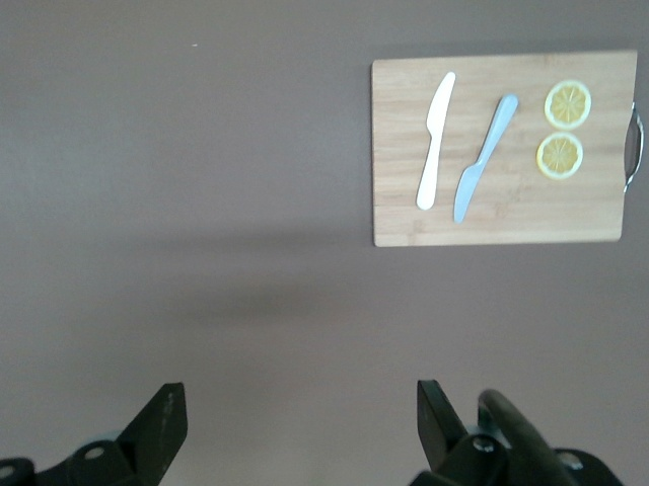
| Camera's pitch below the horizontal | 82 degrees |
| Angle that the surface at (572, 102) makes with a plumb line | 89 degrees |
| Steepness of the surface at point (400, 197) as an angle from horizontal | 2 degrees |
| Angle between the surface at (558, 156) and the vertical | 89 degrees |
